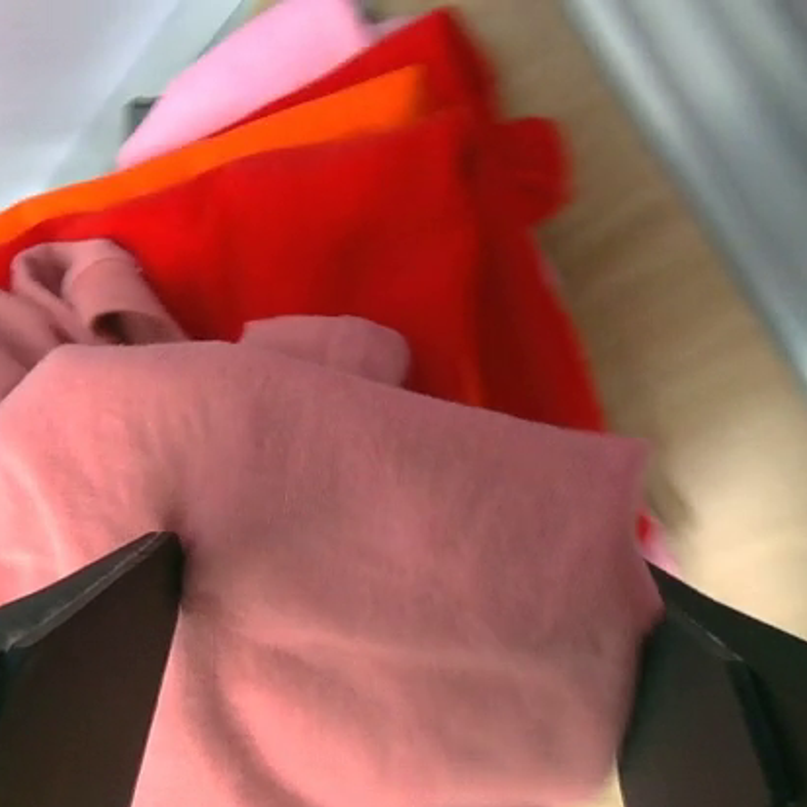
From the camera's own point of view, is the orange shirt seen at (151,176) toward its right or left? left
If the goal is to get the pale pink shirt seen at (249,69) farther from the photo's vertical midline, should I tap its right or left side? right
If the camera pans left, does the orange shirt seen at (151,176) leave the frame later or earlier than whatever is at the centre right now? later
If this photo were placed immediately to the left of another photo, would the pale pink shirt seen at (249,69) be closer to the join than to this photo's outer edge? no
